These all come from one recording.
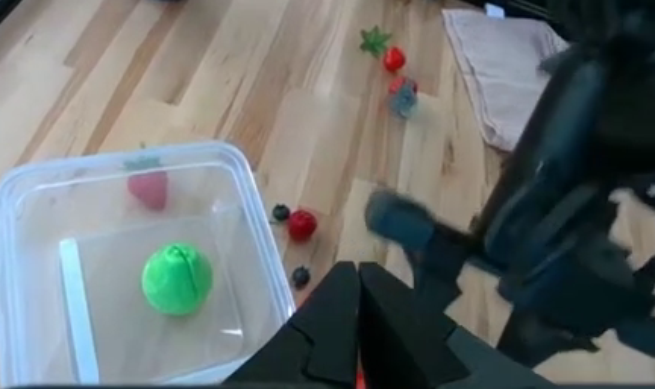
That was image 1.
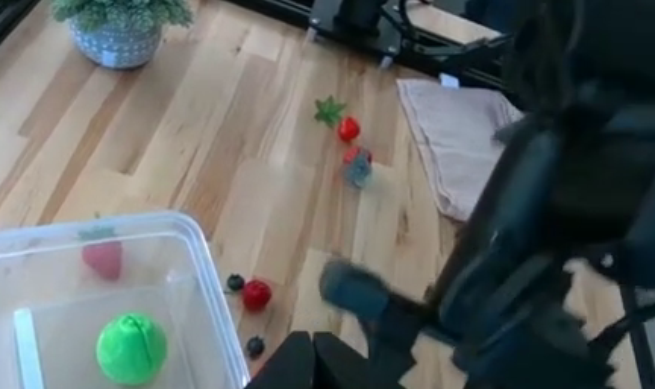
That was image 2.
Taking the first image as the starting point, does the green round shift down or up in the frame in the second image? Down.
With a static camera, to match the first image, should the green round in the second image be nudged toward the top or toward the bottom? Toward the top.
